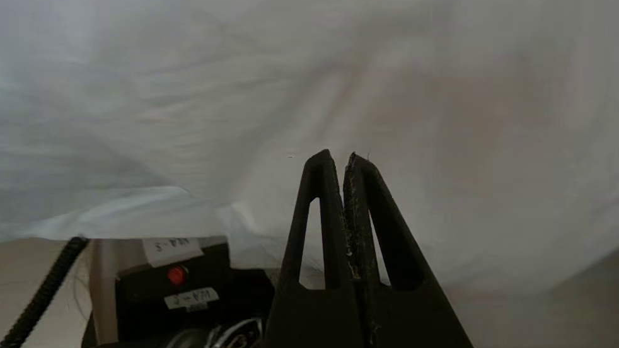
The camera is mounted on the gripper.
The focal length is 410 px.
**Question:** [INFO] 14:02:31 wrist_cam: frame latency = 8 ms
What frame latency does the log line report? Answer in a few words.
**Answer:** 8 ms

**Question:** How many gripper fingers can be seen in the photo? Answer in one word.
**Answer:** Two

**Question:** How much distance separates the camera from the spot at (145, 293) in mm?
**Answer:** 719 millimetres

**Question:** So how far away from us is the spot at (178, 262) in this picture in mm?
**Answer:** 694 millimetres

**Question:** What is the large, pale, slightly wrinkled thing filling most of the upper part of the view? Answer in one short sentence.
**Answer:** It is a sheet of thin white material, like cloth or plastic.

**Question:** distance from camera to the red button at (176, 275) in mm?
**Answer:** 696 millimetres

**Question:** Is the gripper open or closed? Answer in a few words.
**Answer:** Closed, or very nearly so.

